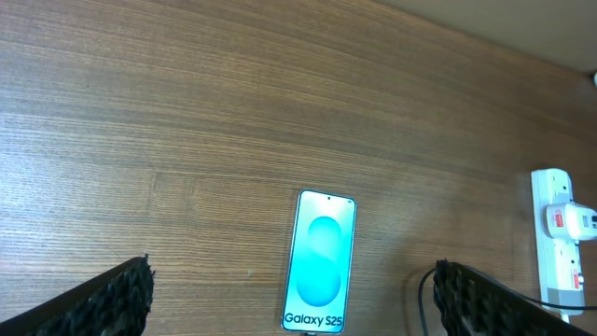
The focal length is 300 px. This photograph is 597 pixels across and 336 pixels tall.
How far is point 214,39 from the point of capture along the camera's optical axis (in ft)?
1.139

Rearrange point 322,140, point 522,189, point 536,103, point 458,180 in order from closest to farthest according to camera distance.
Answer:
point 322,140 < point 458,180 < point 522,189 < point 536,103

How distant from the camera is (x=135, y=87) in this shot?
1.016 ft

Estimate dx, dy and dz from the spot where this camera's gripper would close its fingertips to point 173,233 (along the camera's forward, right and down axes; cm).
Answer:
(19.8, -12.2, 2.9)

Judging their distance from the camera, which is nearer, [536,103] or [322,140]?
[322,140]

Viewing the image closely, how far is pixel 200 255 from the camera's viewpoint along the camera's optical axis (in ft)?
0.976

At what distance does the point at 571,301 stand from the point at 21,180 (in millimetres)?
664

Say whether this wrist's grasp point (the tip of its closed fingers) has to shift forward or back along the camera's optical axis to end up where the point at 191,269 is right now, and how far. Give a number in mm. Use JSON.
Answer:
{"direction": "forward", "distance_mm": 198}

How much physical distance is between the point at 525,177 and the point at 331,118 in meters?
0.335

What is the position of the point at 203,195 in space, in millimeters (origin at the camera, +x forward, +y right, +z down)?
(310, -98, 27)

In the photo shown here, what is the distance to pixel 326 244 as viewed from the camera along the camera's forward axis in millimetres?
333

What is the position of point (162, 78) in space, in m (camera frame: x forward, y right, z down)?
(0.320, -0.145, -0.096)

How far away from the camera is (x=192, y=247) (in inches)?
11.69

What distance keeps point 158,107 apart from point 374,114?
0.854 feet

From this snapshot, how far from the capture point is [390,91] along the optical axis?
1.359 feet

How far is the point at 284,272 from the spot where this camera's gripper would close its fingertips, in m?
0.238

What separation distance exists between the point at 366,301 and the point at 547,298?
28.9 centimetres

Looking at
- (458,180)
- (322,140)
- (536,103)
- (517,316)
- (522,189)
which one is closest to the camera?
(517,316)

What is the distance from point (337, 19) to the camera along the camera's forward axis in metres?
0.410

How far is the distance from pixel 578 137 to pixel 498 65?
0.204 m

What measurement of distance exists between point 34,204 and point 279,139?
236 mm

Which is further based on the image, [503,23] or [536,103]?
[536,103]

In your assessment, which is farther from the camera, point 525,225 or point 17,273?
point 525,225

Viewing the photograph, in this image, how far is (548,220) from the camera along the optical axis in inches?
16.68

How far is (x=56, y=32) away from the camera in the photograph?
0.296m

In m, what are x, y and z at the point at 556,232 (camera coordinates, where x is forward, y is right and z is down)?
(0.416, 0.358, 0.089)

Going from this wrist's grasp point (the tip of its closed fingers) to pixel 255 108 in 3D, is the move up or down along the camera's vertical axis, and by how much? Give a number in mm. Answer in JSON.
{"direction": "up", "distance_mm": 103}
